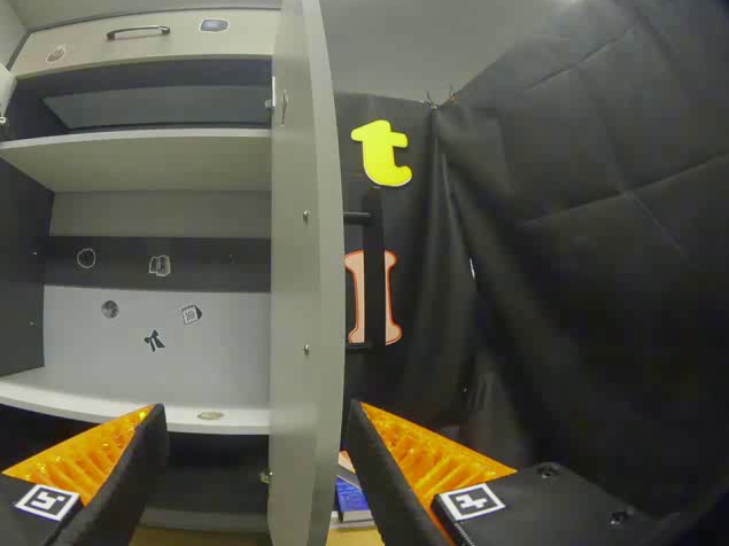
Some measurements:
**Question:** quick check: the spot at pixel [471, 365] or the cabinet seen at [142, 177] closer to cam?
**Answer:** the cabinet seen at [142, 177]

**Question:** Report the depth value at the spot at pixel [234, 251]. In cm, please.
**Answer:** 67.4 cm

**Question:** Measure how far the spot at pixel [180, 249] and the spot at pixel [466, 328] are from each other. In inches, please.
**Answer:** 34.0 in

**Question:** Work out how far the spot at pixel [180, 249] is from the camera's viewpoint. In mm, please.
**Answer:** 638 mm

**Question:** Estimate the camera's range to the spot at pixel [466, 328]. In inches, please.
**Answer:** 44.0 in

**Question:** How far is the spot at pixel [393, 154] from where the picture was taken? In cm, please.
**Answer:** 120.9 cm

